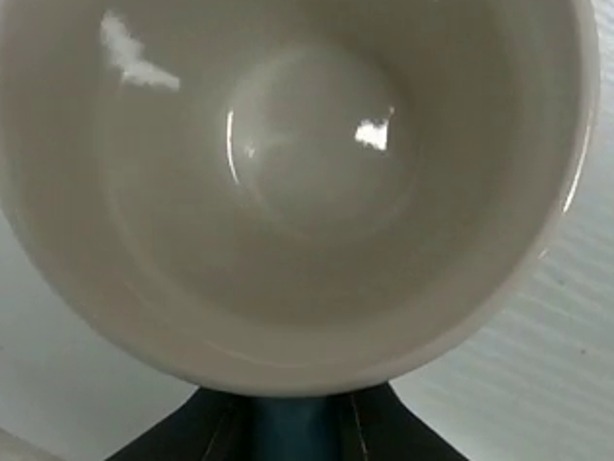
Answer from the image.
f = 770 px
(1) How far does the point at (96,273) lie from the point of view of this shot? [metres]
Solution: 0.112 m
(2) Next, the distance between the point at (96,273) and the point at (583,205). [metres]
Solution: 0.138 m
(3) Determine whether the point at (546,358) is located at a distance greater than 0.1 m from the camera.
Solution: yes
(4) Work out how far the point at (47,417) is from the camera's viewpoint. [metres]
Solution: 0.230 m
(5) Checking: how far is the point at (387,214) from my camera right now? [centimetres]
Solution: 14.2 cm
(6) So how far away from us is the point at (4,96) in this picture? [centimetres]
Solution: 10.6 cm
